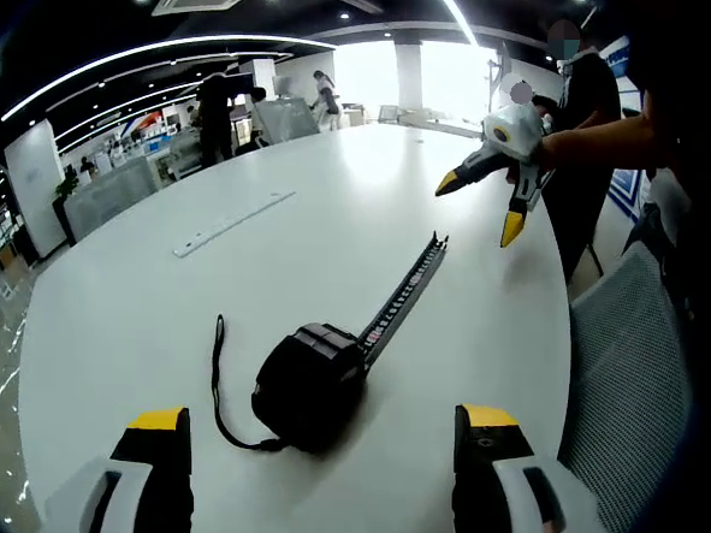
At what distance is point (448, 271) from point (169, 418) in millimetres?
336

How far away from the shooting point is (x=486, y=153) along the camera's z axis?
1.054ft

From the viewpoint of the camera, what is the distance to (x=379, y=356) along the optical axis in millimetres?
232

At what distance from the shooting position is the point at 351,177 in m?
0.629

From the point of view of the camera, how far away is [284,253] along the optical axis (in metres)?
0.365

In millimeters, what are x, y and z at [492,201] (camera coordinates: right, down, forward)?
(333, -161, 541)

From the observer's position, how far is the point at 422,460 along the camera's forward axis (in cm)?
15.2

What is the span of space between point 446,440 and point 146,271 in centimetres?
49.9

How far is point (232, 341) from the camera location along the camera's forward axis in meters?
0.241

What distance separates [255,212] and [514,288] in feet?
1.563

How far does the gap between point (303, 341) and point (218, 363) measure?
0.135 meters

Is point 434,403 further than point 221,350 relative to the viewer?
No

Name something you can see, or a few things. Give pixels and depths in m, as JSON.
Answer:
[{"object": "case", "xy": [310, 382], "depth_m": 0.133}]

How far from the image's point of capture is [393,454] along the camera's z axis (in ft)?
0.518

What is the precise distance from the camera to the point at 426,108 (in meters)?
4.370

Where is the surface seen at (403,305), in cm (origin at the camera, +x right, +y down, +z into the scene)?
(5.4, 4.3, 28.2)

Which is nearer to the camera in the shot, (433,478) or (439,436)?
(433,478)

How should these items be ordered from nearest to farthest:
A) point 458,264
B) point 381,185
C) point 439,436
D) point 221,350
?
point 439,436, point 221,350, point 458,264, point 381,185
